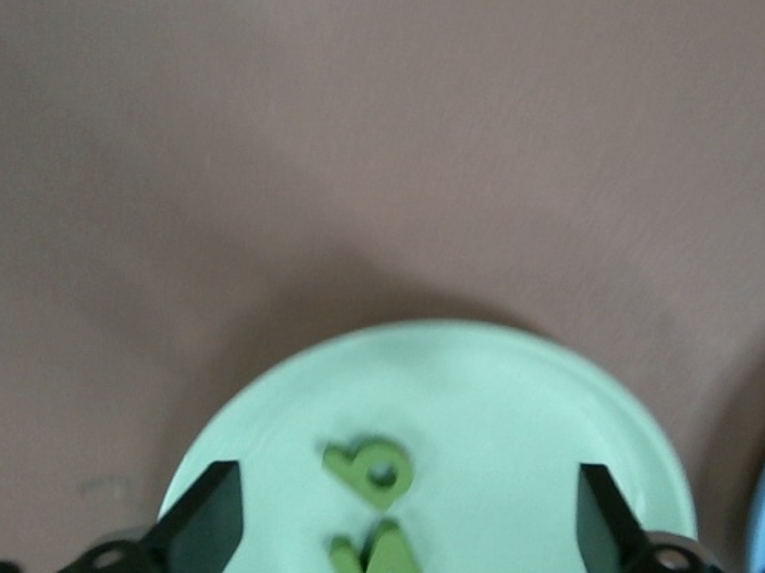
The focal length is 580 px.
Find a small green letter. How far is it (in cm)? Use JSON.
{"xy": [392, 557], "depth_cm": 22.4}
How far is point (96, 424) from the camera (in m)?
0.216
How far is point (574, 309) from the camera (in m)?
0.222
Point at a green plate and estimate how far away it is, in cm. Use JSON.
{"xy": [492, 414], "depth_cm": 22.3}
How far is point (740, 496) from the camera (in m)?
0.244
